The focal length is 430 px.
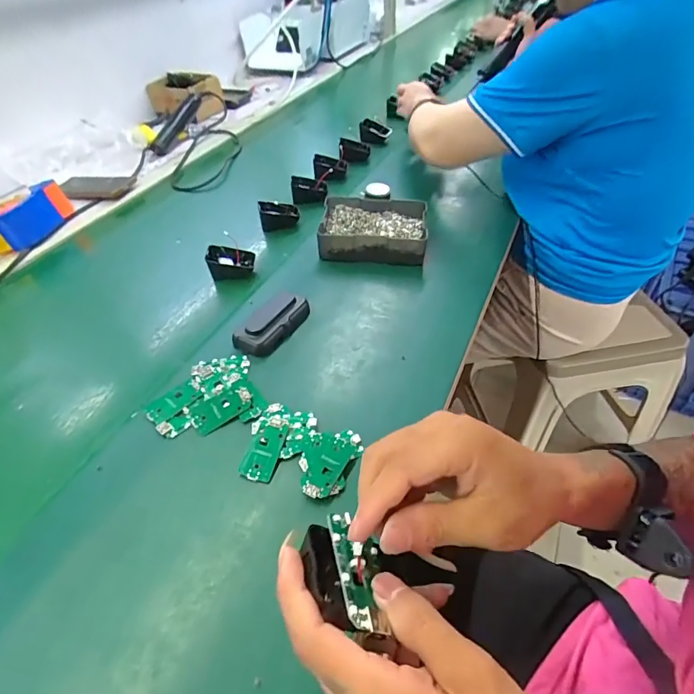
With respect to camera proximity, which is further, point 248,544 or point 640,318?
point 640,318

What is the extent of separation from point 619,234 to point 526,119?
0.780 feet

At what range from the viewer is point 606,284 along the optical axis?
0.721 metres

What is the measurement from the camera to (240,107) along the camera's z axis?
1.217m

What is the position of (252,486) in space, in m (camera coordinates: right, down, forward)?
(-0.089, 0.131, 0.403)

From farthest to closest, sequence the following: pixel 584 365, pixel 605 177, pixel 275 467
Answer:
pixel 584 365 → pixel 605 177 → pixel 275 467

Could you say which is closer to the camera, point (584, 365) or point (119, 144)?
point (584, 365)

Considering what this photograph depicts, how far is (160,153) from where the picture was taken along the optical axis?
1.034 meters

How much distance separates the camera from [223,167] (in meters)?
0.956

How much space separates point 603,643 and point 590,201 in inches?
23.35

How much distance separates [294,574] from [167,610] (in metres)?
0.202

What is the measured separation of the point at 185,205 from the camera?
0.855 metres

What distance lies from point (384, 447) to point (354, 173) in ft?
2.490

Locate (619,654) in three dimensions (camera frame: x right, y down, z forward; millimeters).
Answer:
(241, 272, 381)

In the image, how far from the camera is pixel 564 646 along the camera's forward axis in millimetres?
414

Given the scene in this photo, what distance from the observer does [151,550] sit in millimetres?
370

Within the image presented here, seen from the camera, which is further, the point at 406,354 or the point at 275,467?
the point at 406,354

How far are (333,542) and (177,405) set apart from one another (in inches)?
11.78

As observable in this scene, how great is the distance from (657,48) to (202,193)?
86.7cm

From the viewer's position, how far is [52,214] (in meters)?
0.768

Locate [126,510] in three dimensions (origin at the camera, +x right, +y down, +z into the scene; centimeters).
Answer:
(-20.0, 14.9, 39.0)

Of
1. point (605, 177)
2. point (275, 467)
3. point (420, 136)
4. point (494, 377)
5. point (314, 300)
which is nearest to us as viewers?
point (275, 467)

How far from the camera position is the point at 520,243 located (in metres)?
0.744
